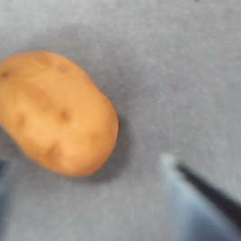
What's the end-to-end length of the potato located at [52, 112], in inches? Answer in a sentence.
The actual length of the potato located at [52, 112] is close to 3 in.
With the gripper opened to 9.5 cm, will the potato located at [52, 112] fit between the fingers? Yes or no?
yes
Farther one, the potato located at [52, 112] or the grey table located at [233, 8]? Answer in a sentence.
For the potato located at [52, 112] versus the grey table located at [233, 8], the deeper object is the grey table.
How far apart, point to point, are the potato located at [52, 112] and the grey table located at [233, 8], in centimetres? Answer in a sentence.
The distance from the potato located at [52, 112] to the grey table located at [233, 8] is 18 cm.
